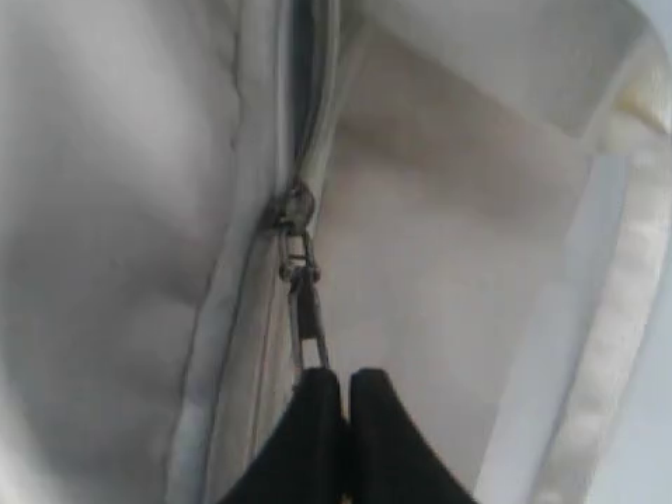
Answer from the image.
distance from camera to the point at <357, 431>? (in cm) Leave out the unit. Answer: 9.6
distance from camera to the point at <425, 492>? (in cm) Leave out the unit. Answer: 8.0
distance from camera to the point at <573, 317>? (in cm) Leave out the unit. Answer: 26.8
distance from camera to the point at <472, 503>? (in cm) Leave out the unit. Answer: 7.9
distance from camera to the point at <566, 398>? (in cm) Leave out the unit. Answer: 27.2
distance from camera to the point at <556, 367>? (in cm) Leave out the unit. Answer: 27.1
